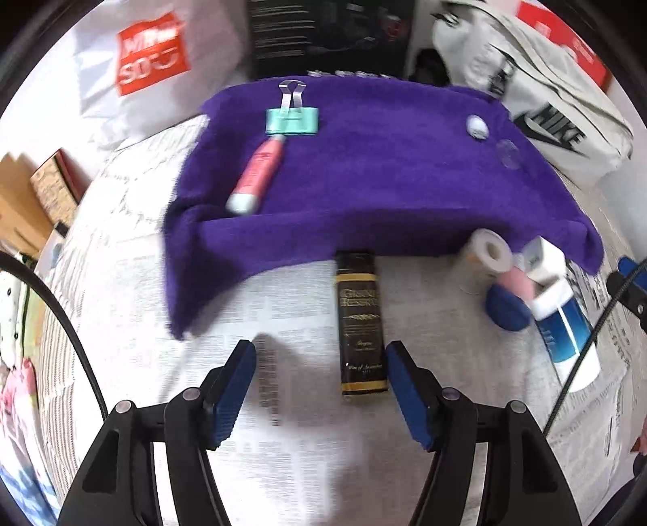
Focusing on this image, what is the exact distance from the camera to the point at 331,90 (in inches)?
8.07

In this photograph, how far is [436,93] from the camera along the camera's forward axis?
202mm

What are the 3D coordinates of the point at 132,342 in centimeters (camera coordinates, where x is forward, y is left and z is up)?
(11.9, 11.7, -3.8)

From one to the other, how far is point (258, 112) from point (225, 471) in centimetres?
28.6

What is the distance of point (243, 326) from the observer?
12.8cm

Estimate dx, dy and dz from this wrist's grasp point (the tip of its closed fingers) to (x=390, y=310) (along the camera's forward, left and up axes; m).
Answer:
(0.001, -0.039, 0.019)

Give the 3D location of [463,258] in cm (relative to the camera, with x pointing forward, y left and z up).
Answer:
(12.1, -8.0, 1.3)

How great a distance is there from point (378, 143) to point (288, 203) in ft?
0.341

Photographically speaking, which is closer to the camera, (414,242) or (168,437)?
(168,437)

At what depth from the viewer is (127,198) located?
0.582ft

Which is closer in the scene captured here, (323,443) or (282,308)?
(323,443)

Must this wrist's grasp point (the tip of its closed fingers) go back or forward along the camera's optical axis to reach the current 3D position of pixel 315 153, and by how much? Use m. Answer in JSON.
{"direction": "forward", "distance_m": 0.049}

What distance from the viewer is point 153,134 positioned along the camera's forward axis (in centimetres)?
22.4

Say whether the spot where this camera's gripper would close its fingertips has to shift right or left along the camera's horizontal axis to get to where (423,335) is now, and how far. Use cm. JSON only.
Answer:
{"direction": "right", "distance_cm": 5.7}

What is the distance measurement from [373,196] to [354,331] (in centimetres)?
9.5

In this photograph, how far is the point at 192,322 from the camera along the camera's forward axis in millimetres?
127

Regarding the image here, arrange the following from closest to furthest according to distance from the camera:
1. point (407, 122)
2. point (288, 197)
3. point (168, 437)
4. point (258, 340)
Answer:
point (168, 437) → point (258, 340) → point (288, 197) → point (407, 122)

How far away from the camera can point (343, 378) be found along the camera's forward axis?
10.8 cm

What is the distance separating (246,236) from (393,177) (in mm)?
120

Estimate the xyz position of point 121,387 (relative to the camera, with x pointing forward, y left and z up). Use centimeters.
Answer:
(10.7, 12.3, -6.5)

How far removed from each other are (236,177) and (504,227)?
0.607 feet

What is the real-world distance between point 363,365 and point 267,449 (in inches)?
2.51

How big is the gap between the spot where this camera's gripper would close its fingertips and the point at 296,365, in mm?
18

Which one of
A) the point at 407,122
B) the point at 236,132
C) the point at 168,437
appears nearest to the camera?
the point at 168,437

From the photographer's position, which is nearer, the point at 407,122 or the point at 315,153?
the point at 315,153

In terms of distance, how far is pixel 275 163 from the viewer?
16.5 cm

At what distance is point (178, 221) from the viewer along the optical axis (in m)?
0.102
